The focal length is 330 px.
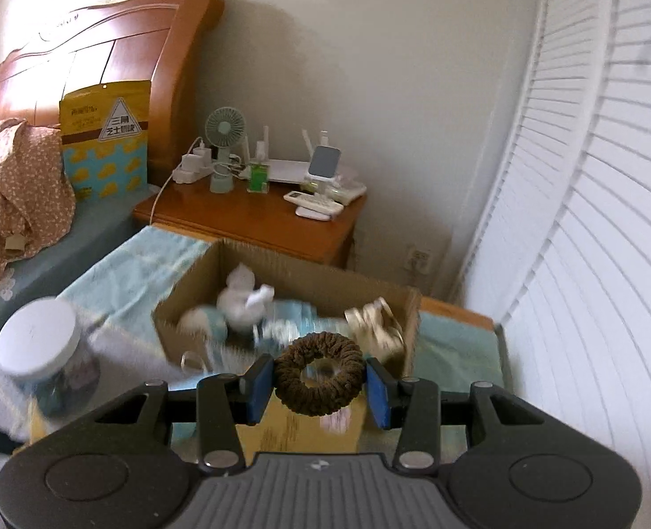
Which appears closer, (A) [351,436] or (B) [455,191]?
(A) [351,436]

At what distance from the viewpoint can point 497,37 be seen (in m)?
0.613

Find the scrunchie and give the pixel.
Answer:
[318, 373]

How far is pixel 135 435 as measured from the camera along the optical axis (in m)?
0.056

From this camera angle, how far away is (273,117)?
896 millimetres

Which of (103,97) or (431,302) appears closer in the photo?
(431,302)

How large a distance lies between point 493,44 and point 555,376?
31.35 inches

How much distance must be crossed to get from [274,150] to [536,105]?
2.372 feet

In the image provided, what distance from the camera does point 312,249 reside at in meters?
0.623

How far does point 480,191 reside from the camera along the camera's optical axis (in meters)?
0.819

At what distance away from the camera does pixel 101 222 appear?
64.3 cm

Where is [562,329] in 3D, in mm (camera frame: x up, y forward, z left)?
(-62, 272, -245)

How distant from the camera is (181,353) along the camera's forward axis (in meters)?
0.267

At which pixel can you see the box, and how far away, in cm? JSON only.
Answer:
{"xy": [413, 311], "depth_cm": 31.1}

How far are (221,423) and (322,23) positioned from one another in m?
0.955

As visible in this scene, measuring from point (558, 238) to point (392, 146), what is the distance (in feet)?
1.980

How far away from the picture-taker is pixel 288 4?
0.711 metres

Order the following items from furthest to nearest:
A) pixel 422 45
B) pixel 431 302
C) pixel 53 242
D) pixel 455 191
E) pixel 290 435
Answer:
pixel 455 191
pixel 422 45
pixel 53 242
pixel 431 302
pixel 290 435

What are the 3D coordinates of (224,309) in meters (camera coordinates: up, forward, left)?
(-0.043, 0.311, 0.098)
